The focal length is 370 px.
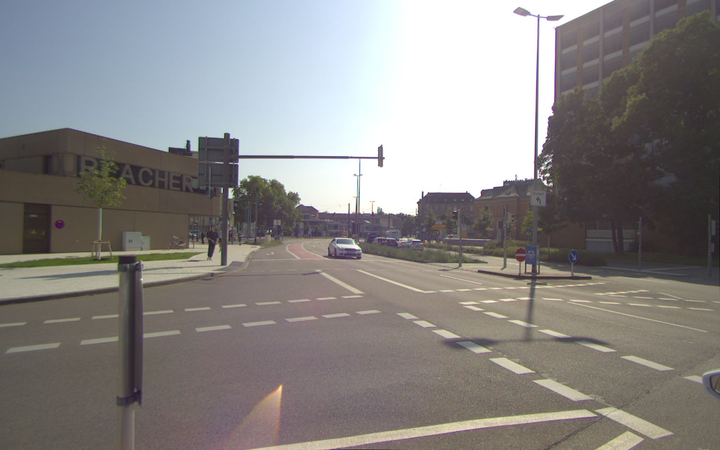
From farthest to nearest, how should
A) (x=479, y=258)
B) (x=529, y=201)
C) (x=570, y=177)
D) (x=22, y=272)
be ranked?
1. (x=570, y=177)
2. (x=479, y=258)
3. (x=529, y=201)
4. (x=22, y=272)

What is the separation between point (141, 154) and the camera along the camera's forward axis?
27.6m

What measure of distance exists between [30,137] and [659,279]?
121ft

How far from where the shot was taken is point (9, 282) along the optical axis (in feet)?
32.6

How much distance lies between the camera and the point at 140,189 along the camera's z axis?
90.3ft

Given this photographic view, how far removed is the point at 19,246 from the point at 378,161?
69.0ft

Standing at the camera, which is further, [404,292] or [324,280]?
[324,280]

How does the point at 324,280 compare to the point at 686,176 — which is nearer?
the point at 324,280

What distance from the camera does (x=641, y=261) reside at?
93.2 ft

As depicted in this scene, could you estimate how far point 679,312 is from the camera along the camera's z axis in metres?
8.16

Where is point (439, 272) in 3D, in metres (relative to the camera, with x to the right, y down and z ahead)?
(3.15, 1.78, 15.15)

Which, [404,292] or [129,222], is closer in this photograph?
[404,292]

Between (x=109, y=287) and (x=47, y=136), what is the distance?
820 inches

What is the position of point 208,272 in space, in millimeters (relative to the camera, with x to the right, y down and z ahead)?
(-5568, 1538, 13298)

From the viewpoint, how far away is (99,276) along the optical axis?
36.6 feet

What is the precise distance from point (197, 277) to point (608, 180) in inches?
1273

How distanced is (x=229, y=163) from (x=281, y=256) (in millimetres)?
6612

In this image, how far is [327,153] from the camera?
1928cm

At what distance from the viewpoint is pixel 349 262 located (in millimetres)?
18480

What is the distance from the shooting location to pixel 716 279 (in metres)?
17.4

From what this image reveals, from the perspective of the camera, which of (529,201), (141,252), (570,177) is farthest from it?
(570,177)

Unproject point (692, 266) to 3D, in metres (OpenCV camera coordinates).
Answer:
(21.52, 2.43, 24.13)

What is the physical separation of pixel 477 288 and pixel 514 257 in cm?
662
